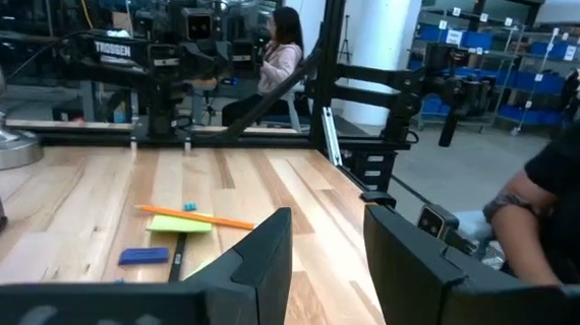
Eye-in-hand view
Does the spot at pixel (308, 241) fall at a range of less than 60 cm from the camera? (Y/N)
Y

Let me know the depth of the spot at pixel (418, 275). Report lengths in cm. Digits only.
6.7

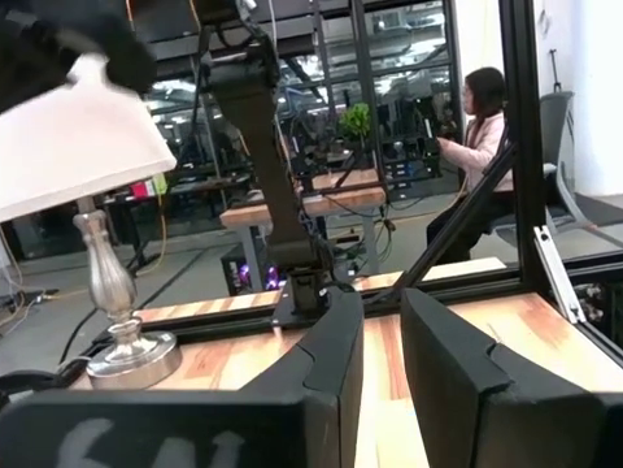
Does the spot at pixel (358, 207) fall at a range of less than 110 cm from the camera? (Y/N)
N

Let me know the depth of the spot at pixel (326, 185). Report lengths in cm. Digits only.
209.6

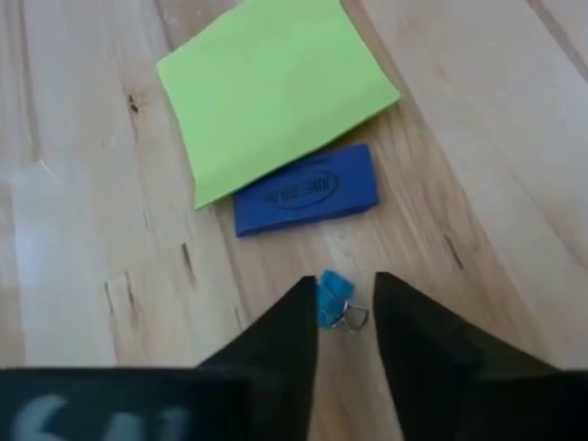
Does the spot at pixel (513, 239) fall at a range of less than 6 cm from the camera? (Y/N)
N

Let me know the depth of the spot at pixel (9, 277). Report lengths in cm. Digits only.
17.6

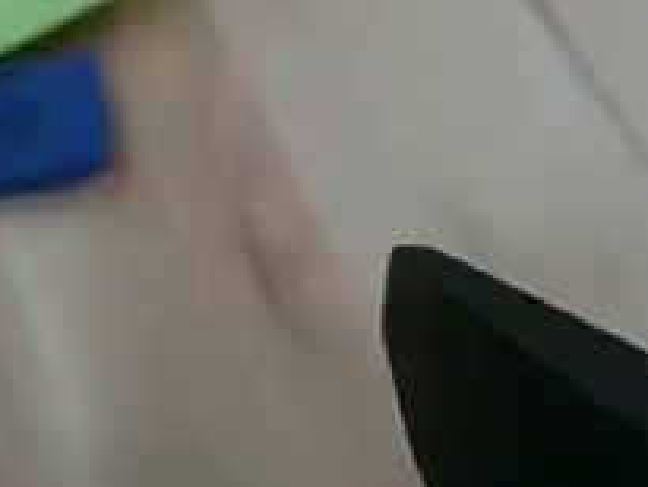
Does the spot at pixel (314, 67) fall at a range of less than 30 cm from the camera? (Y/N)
Y

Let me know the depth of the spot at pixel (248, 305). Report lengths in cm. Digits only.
14.7

